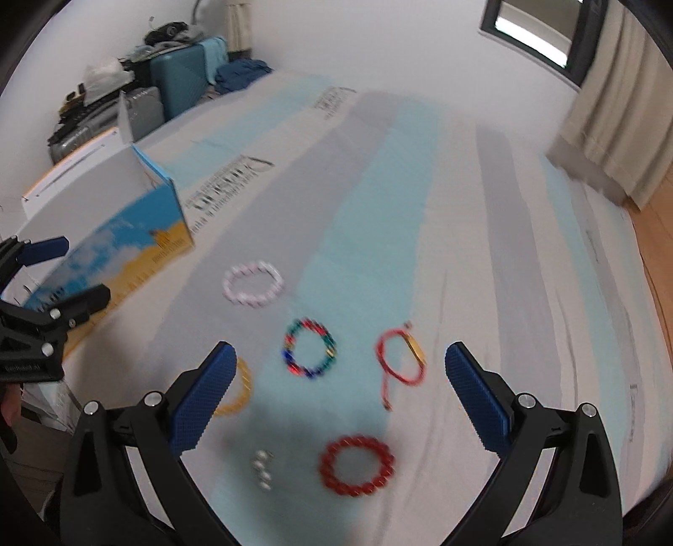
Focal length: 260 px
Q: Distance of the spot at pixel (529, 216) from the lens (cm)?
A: 54.7 centimeters
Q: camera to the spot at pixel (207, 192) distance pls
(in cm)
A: 42.1 centimeters
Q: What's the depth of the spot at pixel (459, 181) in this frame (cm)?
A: 57.3 centimeters
